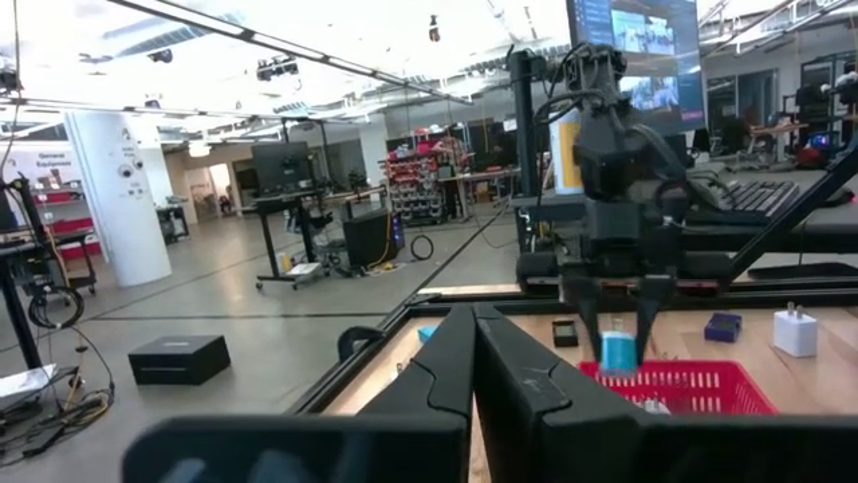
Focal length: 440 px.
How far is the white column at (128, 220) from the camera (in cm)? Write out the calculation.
True size ~ 185.2 cm
Edges: (97, 113), (147, 281)
Apparent size = sqrt((147 - 97)**2 + (281 - 113)**2) = 175 px
Distance from the camera = focal length * true size / apparent size = 440 * 185.2 / 175 = 465.6 cm
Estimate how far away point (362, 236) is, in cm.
424.3
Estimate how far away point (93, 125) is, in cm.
447.5
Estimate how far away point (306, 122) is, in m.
5.173
